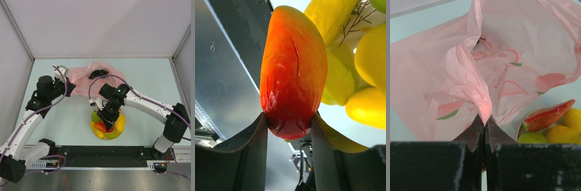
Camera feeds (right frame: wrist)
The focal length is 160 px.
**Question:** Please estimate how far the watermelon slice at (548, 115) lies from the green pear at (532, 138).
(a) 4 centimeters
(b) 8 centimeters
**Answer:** (b)

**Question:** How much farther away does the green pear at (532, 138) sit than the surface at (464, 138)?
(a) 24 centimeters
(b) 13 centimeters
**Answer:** (a)

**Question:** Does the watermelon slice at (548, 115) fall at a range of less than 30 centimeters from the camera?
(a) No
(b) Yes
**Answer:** (a)

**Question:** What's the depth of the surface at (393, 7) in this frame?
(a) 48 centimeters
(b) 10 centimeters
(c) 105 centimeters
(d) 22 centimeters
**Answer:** (a)

